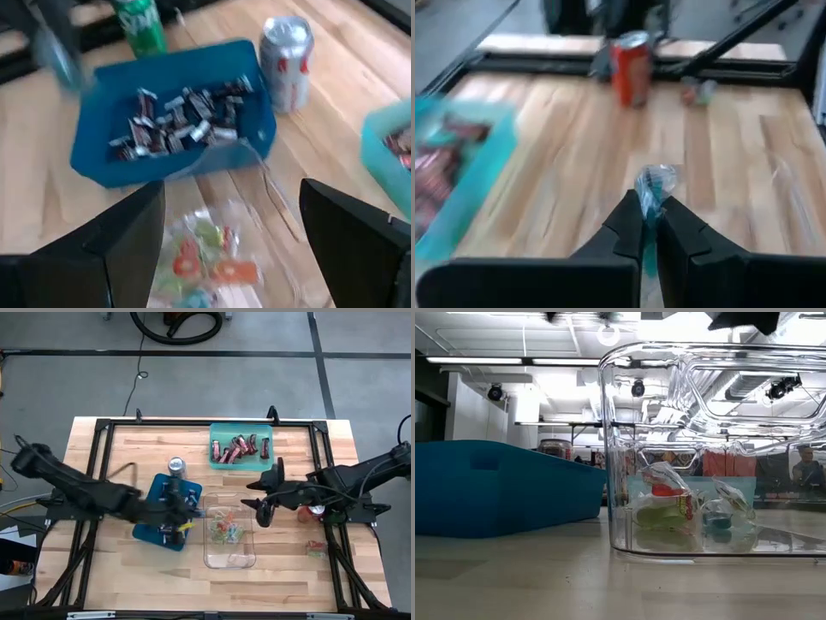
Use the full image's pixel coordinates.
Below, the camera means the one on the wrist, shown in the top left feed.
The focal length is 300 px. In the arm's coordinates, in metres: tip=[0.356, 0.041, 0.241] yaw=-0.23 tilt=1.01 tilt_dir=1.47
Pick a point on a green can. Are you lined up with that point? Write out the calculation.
Green can: at (133, 6)
Spot straight below the gripper: (266, 301)
Offset right in the picture ≈ -0.155 m
Offset up in the picture ≈ 0.389 m
Picture right, in the arm's axes = (cos(yaw), sin(yaw)) = (cos(-0.23), sin(-0.23)) = (0.974, -0.228)
Picture up, in the arm's axes = (-sin(yaw), cos(yaw)) = (0.228, 0.974)
Move = offset right * picture right + offset up * picture up = -0.155 * (0.974, -0.228) + 0.389 * (0.228, 0.974) = (-0.062, 0.414) m
Goal = tip + move = (0.356, 0.041) + (-0.062, 0.414) = (0.294, 0.455) m
Length of the move = sqrt((-0.062)^2 + 0.414^2) = 0.419 m
Lined up (within 0.02 m)? 0.419 >= 0.02, so no
